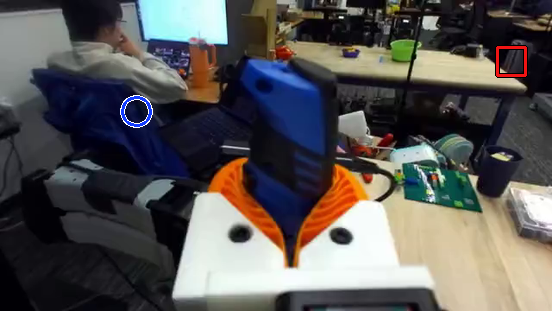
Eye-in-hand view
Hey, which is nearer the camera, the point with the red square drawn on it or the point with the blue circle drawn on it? point with the blue circle drawn on it
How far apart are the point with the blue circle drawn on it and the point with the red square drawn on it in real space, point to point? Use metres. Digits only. 4.89
